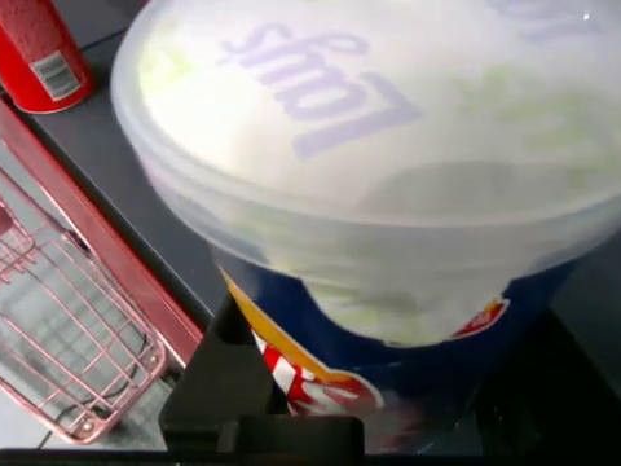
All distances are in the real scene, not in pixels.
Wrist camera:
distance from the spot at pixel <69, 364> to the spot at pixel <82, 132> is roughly 107.1 centimeters
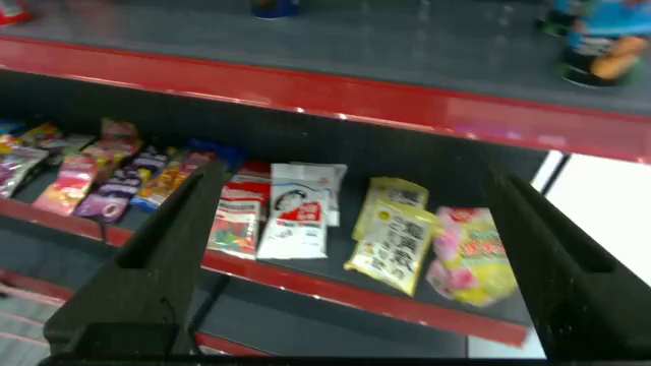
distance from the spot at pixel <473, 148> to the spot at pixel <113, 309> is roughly 74.4 centimeters
